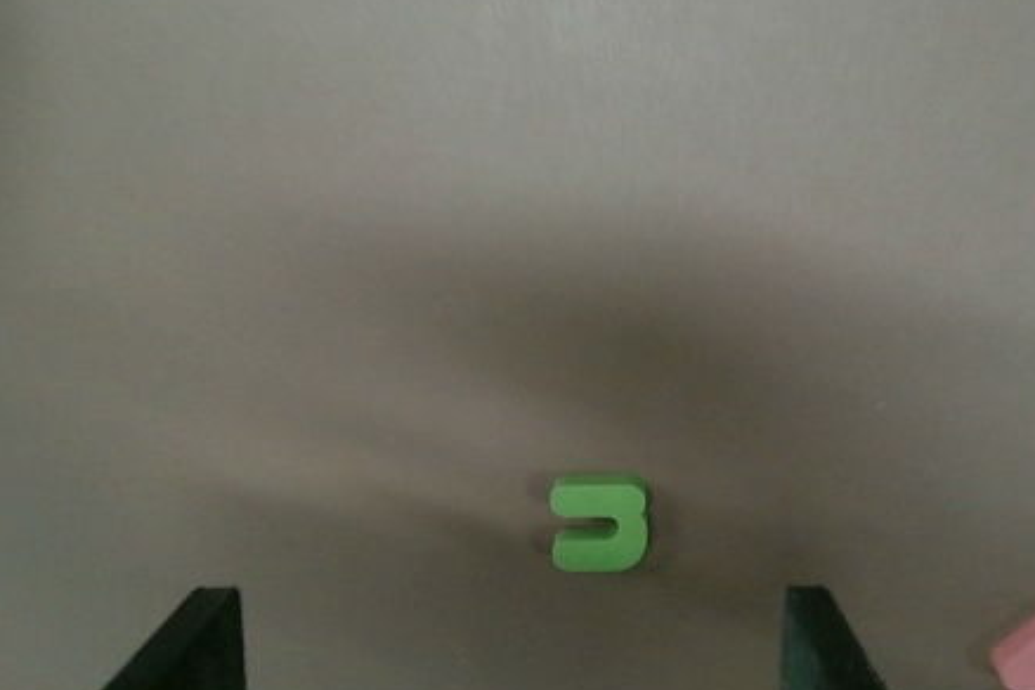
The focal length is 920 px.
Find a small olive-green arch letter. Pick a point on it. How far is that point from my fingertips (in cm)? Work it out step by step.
Where the fingertips would meet: pixel (514, 607), depth ≈ 16.4 cm
Small olive-green arch letter: pixel (601, 528), depth ≈ 23.7 cm
Forward = object depth − fingertip depth = 23.7 − 16.4 = 7.3 cm
Right of the fingertips ≈ 1.8 cm
Down from the fingertips ≈ 0.7 cm
Distance = √(forward² + right² + down²) = √(7.3² + 1.8² + 0.7²) = 7.6 cm
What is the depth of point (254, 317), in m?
0.23
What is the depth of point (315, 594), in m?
0.24
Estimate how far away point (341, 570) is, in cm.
24.3
